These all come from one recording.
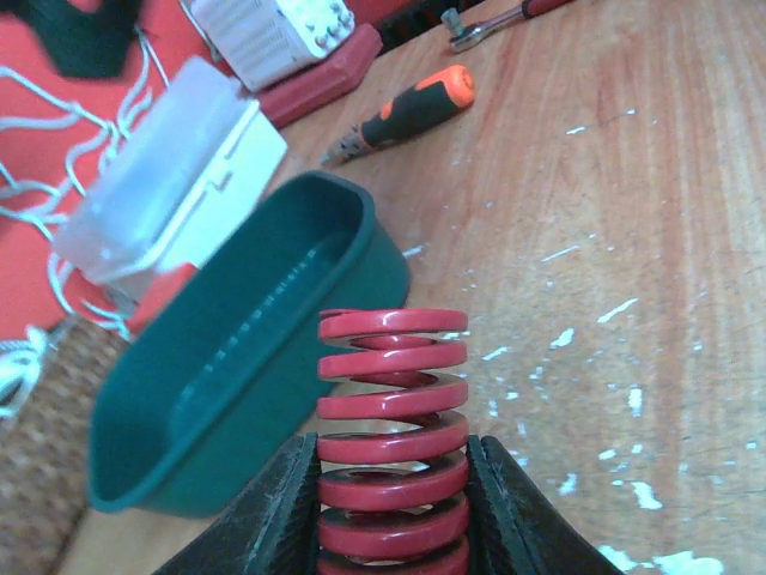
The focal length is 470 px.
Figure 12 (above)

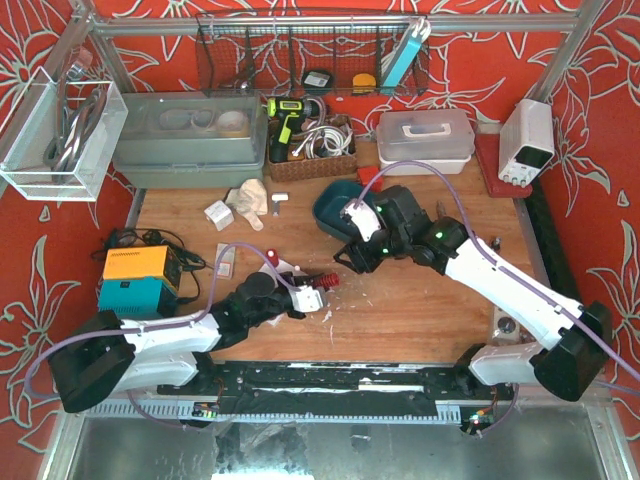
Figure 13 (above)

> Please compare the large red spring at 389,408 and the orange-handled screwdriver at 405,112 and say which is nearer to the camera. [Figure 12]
large red spring
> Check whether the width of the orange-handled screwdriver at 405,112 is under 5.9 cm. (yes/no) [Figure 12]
yes
